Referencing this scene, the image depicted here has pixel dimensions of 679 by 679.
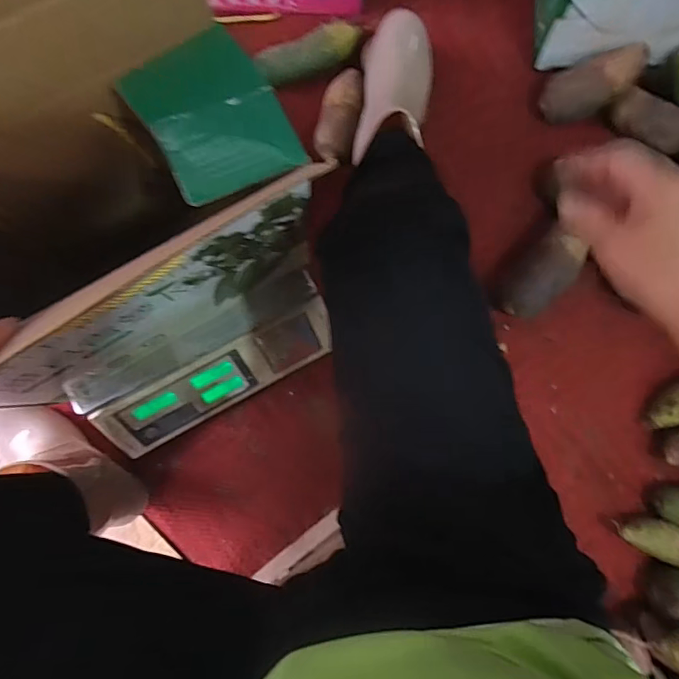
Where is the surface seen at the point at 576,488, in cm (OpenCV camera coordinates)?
(36.3, 22.8, 72.8)

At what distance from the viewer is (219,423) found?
686mm

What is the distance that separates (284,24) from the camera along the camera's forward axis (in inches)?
29.69

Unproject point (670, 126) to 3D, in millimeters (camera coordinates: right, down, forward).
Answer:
(492, -317, 707)

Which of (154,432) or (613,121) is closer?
(154,432)

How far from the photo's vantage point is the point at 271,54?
2.268 ft

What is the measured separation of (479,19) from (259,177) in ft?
2.089

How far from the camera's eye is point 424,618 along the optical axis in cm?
42.1

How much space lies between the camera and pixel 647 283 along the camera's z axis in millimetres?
290

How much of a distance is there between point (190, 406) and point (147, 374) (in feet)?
0.259

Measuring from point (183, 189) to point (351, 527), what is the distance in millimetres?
318

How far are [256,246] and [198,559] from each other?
1.524 feet

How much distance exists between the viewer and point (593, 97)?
2.374 ft

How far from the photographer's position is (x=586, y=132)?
785mm

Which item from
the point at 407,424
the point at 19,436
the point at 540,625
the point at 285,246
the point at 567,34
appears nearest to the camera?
the point at 540,625

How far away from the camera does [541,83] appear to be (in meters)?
0.762

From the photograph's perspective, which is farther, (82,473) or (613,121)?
(613,121)

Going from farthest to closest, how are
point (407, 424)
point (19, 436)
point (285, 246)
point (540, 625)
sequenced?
point (19, 436), point (285, 246), point (407, 424), point (540, 625)

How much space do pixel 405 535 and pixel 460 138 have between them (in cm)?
66.7

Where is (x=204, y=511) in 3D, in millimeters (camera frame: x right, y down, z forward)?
(-193, 246, 679)

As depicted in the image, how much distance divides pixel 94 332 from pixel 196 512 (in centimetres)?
36.2

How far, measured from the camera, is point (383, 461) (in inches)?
16.15
